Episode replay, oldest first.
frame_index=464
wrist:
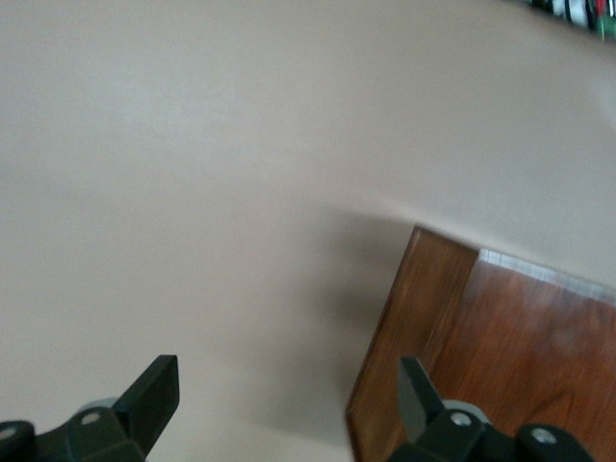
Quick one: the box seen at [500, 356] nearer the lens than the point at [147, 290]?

yes

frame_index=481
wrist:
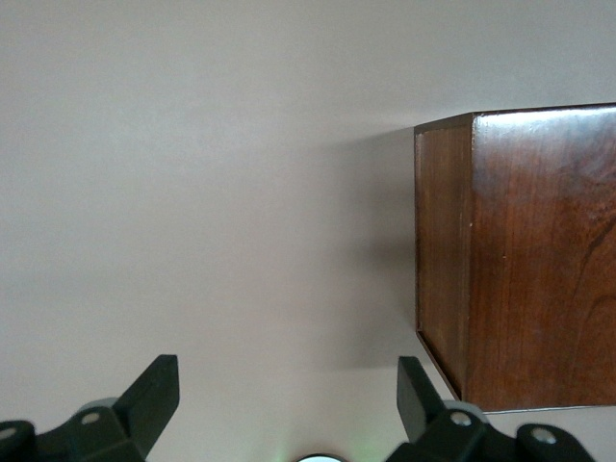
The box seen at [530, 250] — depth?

about 396mm

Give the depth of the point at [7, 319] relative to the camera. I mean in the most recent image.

about 641mm

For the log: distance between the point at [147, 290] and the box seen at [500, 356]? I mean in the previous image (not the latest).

about 506mm

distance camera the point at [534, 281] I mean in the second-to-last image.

about 389mm

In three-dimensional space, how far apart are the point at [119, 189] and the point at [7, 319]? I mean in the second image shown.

about 314mm

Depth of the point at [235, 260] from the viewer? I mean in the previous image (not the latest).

about 591mm

